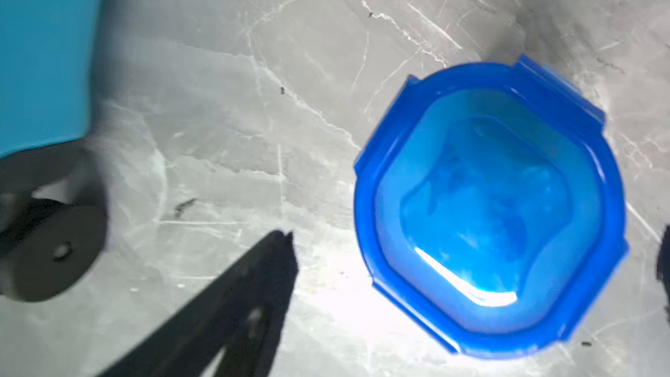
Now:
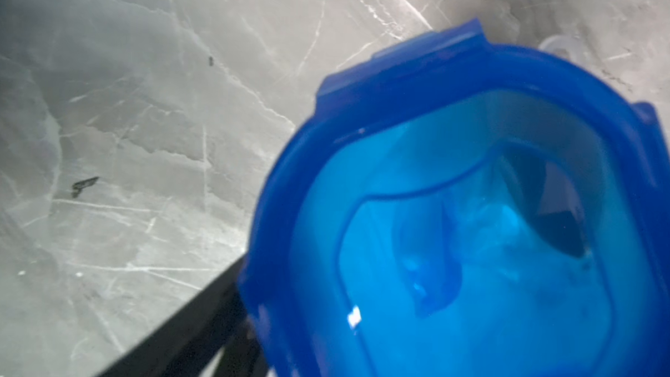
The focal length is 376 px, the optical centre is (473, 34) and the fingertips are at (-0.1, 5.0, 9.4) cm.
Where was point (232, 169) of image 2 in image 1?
[303, 179]
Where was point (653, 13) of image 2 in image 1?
[632, 7]
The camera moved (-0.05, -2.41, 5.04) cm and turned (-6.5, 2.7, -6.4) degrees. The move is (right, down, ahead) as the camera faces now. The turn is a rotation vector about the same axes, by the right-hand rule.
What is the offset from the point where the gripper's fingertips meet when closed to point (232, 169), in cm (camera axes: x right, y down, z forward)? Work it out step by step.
In image 1: (303, 179)
Lens distortion: small
Without the rotation = (303, 179) rotated by (6.5, -2.7, 6.4) degrees = (275, 114)
Disparity in y = 114 - 169 = -55 px
Pixels from centre = 114 - 34 = 80 px
Depth = (focal length * move down - pixels from centre * move ahead) / disparity = (376 * (-2.41) - 80 * 5.04) / (-55) = (-906.16 - 403.2) / (-55) = -1309.36 / (-55) = 23.8 cm
Right of the camera ~ -15.4 cm
Down from the camera ~ 8.1 cm
Offset = (right, down, depth) - fingertips = (-15.4, 8.1, 23.8) - (-0.1, 5.0, 9.4) = (-15.3, 3.1, 14.4) cm
Between the fingers? no
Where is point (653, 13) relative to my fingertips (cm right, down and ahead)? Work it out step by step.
In image 1: (632, 7)
Lens distortion: small
Without the rotation = (632, 7) rotated by (6.5, -2.7, 6.4) degrees = (618, -18)
Disparity in x = 618 - 653 = -35 px
Pixels from centre = 618 - 473 = 145 px
Depth = (focal length * move right - pixels from centre * move ahead) / disparity = (376 * (-0.05) - 145 * 5.04) / (-35) = (-18.8 - 730.8) / (-35) = -749.6 / (-35) = 21.4 cm
Right of the camera = (x - centre x) * depth / focal length = (653 - 473) * 21.4 / 376 = 10.2 cm
Down from the camera = (y - centre y) * depth / focal length = (13 - 34) * 21.4 / 376 = -1.2 cm
Offset = (right, down, depth) - fingertips = (10.2, -1.2, 21.4) - (-0.1, 5.0, 9.4) = (10.3, -6.2, 12.0) cm
Between the fingers? no
